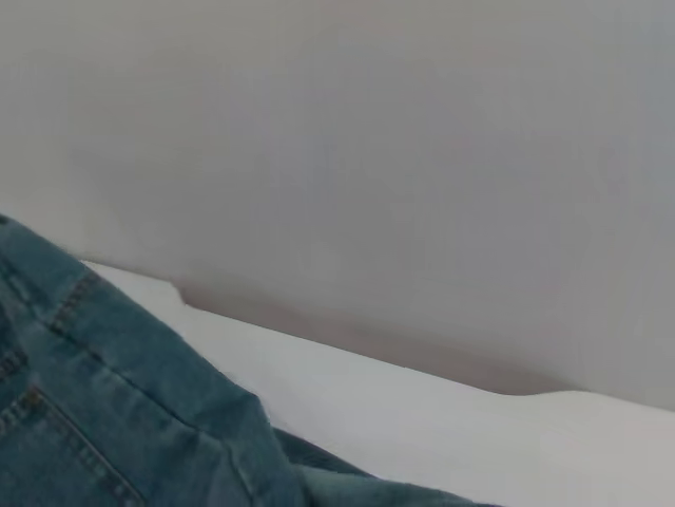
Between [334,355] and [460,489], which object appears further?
[334,355]

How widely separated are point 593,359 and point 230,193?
296mm

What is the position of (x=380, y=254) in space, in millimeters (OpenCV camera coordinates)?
(26, -1, 472)

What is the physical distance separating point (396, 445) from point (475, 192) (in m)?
0.167

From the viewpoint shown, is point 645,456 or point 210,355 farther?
point 210,355

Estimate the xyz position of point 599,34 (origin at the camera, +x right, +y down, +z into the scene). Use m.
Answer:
(0.128, -0.111, 0.324)

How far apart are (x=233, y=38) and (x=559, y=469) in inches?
13.31

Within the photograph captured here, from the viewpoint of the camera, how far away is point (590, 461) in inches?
14.59

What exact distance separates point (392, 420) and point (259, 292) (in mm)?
193

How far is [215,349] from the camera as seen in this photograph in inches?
20.59

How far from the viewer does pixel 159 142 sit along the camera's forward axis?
0.520 metres

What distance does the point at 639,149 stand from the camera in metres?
0.344

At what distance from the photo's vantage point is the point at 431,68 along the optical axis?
37.7cm

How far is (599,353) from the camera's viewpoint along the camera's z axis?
423 mm

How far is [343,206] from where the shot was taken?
46.4 centimetres

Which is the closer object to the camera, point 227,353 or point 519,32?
point 519,32

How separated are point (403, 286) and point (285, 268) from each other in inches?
4.25

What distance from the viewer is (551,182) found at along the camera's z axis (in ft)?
1.244

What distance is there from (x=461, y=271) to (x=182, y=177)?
0.243m

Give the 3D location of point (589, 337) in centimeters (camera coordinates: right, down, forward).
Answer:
(16.0, 5.4, 42.1)

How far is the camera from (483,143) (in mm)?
387
